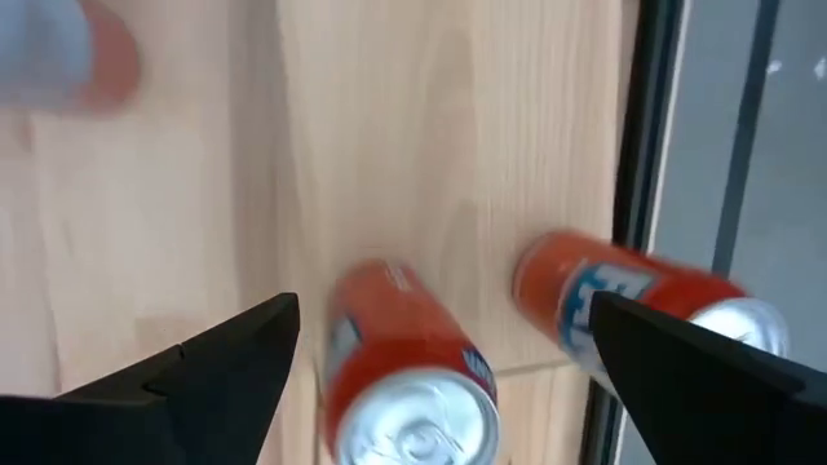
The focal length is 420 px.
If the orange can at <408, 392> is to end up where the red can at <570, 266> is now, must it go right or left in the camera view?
Right.
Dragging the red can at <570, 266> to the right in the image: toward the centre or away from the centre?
Away from the centre.
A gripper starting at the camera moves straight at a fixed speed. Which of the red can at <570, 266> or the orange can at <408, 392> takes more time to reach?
The red can.
